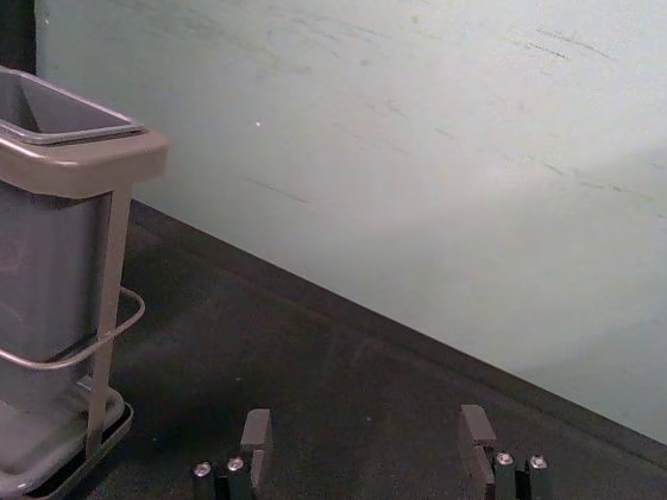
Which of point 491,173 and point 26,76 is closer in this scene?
point 26,76

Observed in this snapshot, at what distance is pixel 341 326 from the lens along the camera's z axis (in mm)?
401

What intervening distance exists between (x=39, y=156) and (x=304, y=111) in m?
0.592

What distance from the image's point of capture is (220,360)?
320mm

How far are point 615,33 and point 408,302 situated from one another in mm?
455

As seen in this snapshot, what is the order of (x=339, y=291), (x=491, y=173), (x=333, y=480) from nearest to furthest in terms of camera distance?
(x=333, y=480), (x=491, y=173), (x=339, y=291)

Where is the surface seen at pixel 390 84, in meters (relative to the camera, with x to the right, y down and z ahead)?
(0.079, -0.229, 0.646)

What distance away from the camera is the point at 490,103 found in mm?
616

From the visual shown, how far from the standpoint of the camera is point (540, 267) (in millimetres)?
675

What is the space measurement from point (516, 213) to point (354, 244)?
0.247 metres

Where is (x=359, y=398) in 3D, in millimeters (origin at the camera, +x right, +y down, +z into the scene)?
(19, 105, 331)

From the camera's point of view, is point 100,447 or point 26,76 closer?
point 26,76

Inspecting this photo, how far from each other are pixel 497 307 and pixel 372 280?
0.198m

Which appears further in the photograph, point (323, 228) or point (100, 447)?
point (323, 228)

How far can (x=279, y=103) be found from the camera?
70.6cm

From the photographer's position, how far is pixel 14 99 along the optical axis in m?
0.188

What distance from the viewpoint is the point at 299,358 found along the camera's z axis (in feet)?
1.140

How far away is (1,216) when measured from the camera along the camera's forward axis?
6.17 inches

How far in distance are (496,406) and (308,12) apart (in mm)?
555

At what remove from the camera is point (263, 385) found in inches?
12.27

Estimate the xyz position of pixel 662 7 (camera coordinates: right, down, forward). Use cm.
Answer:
(37.1, -27.4, 52.4)

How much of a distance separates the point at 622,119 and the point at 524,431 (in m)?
0.427

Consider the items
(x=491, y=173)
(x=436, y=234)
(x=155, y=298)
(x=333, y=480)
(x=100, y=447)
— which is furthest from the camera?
(x=436, y=234)
